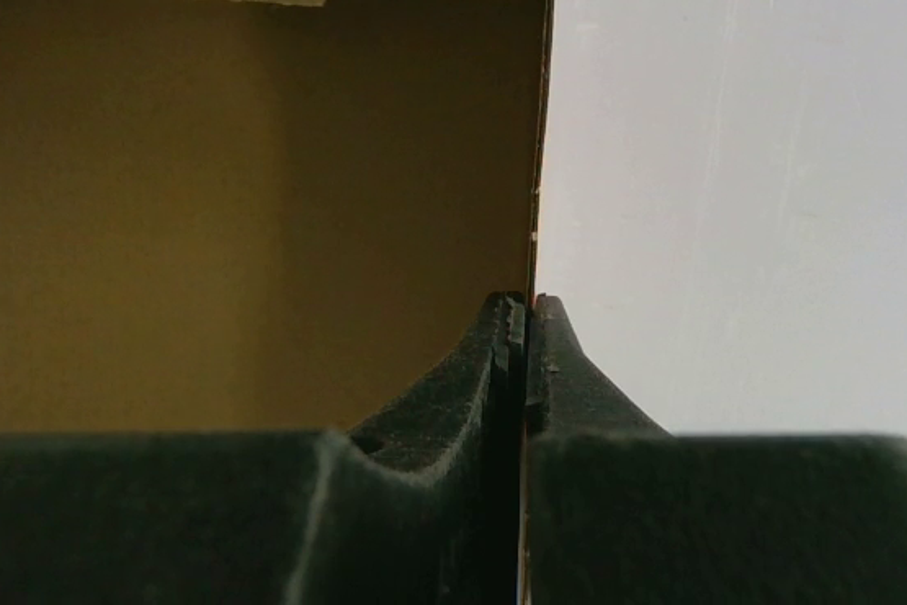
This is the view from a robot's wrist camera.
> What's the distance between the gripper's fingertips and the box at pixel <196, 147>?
Around 9.6 centimetres, I'd say.
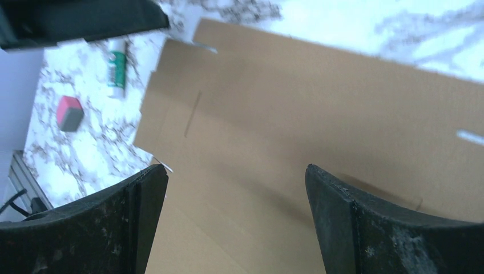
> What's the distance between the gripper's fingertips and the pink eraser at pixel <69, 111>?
Around 36.4 centimetres, I'd say.
